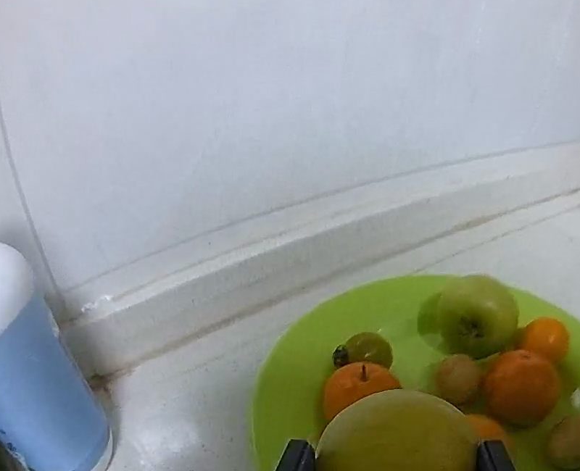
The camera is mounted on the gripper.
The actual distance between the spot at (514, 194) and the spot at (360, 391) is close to 315 mm.
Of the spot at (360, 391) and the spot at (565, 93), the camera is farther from the spot at (565, 93).
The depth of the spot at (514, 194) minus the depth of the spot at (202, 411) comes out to 171 mm.
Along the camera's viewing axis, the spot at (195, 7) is 226 mm out.
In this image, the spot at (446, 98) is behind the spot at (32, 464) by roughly 165 mm.
